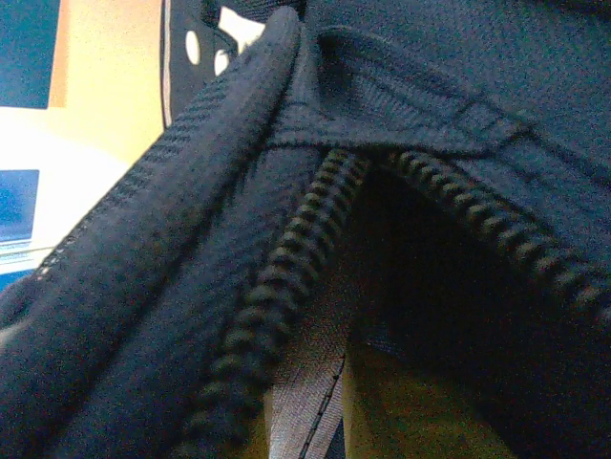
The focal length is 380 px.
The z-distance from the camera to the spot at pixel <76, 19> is 304 mm.
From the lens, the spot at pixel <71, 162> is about 486 mm away.
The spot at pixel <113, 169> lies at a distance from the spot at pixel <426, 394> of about 567 mm.
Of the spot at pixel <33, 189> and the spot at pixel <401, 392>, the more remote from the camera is the spot at pixel <33, 189>.
